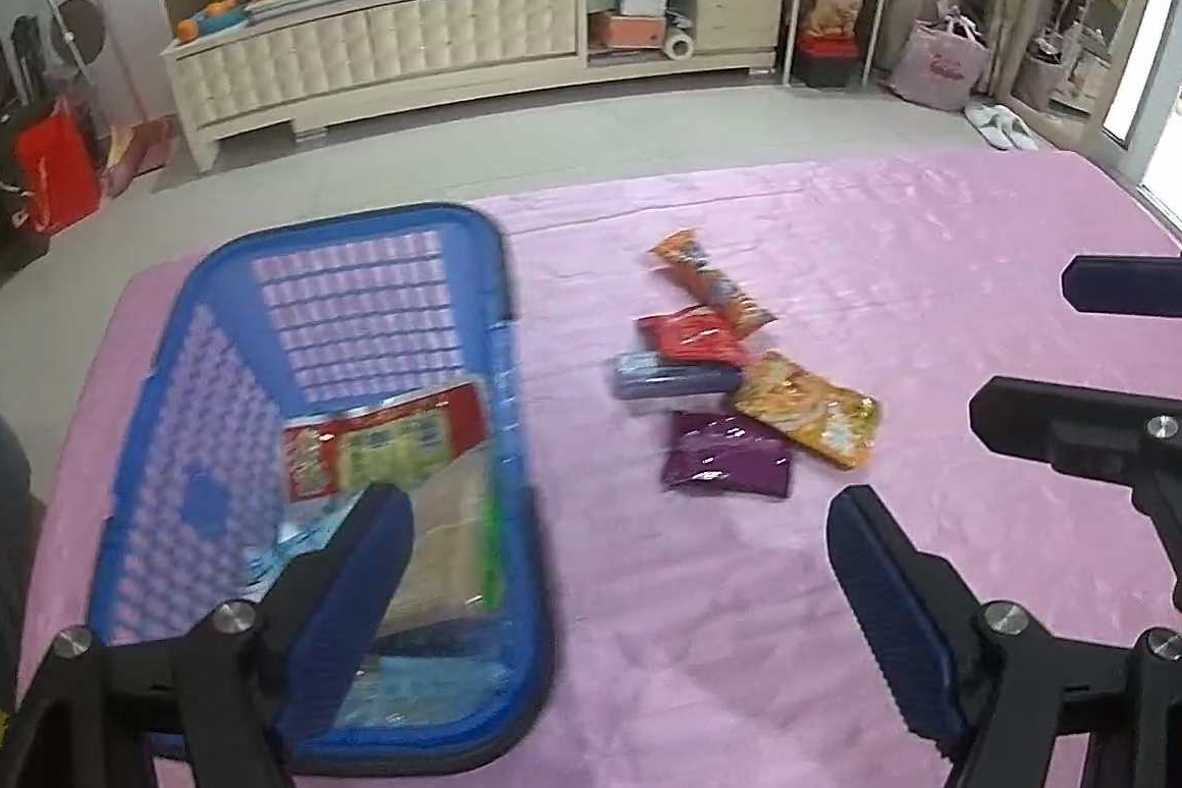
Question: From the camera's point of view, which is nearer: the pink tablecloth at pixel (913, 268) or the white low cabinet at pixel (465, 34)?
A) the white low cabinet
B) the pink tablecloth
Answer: B) the pink tablecloth

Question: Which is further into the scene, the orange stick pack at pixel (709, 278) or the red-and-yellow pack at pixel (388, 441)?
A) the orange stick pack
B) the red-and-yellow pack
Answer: A) the orange stick pack

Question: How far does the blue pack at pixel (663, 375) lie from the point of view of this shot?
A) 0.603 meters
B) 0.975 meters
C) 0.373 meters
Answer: C) 0.373 meters

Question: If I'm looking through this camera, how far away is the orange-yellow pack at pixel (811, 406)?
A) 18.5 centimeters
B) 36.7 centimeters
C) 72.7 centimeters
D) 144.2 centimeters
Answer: B) 36.7 centimeters

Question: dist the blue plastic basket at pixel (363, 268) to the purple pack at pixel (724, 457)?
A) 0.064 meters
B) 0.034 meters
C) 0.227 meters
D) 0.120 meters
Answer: C) 0.227 meters

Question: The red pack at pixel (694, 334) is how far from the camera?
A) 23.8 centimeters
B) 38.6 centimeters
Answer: B) 38.6 centimeters

